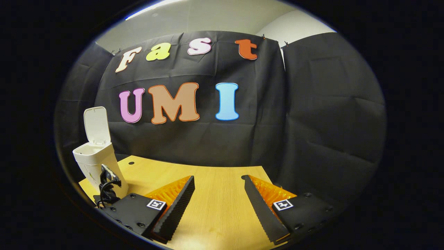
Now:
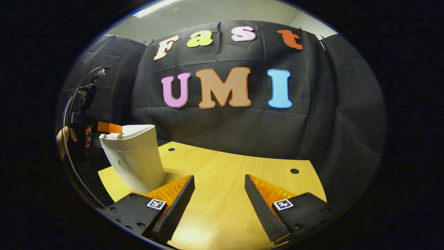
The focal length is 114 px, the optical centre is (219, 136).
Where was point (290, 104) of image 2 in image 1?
[236, 116]
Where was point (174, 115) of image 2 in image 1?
[131, 130]
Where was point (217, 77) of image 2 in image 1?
[167, 93]
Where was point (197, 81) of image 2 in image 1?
[149, 97]
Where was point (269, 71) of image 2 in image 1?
[217, 85]
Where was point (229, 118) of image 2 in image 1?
[180, 132]
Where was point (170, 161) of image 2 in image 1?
[131, 174]
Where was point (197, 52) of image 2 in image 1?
[153, 67]
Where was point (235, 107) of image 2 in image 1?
[184, 121]
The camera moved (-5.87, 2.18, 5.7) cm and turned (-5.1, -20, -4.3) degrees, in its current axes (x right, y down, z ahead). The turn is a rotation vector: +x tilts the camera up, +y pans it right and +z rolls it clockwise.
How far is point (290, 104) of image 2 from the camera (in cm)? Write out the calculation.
Same point in image 1: (236, 116)
Lens distortion: too large to triangulate
Estimated depth ≈ 55.2 cm
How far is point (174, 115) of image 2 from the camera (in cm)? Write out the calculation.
Same point in image 1: (131, 130)
Lens distortion: too large to triangulate
Estimated depth ≈ 81.0 cm
